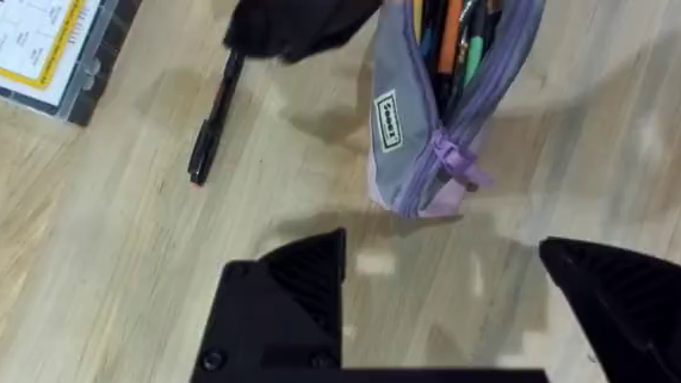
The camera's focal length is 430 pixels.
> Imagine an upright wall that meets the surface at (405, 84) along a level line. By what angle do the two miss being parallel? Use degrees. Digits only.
34
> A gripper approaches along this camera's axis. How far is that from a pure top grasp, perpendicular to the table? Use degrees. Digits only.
10
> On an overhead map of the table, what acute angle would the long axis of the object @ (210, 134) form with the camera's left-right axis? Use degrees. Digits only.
73
